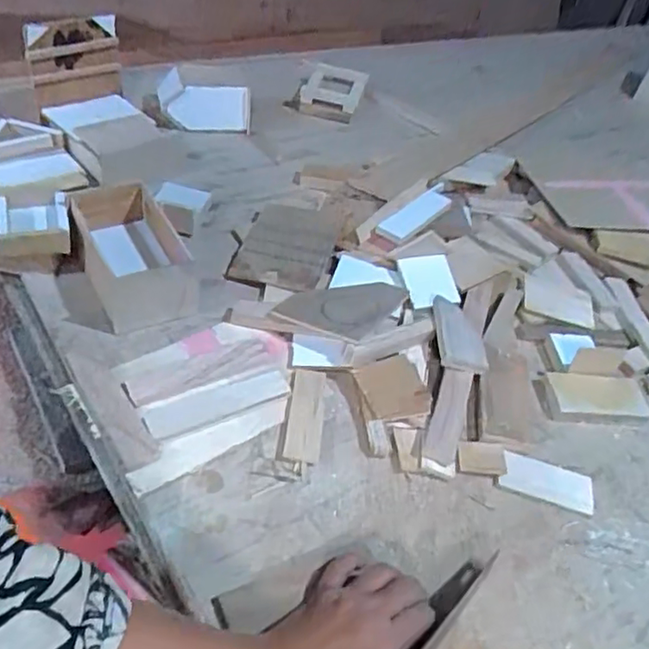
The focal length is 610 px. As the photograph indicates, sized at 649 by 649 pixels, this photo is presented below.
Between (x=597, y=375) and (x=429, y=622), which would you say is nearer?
(x=429, y=622)

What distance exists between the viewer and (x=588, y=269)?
79.2 centimetres

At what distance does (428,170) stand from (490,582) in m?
0.553

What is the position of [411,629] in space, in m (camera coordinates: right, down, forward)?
(0.057, 0.202, 0.404)

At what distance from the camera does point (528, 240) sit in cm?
82.8

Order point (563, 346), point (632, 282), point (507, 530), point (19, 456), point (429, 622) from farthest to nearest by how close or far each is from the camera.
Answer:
point (632, 282), point (563, 346), point (19, 456), point (507, 530), point (429, 622)

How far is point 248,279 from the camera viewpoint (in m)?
0.691

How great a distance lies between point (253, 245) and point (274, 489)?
31.2 centimetres

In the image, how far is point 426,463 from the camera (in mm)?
550

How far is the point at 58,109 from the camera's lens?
832 millimetres

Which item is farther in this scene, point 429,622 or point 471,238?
point 471,238

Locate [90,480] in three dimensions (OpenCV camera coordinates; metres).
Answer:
(-0.230, 0.153, 0.601)

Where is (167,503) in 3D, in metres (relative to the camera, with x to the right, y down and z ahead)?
(-0.127, 0.145, 0.494)

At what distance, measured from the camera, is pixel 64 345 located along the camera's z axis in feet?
1.953

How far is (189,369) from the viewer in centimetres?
58.2

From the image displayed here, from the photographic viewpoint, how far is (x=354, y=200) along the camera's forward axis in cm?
79.6

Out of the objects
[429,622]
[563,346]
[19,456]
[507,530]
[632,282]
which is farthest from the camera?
[632,282]

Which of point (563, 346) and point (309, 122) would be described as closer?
point (563, 346)

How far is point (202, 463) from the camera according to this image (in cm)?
51.9

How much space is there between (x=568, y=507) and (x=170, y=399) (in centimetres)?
37.1

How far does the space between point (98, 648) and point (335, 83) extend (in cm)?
95.5

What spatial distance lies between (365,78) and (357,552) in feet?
2.844

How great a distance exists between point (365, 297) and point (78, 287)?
307 mm
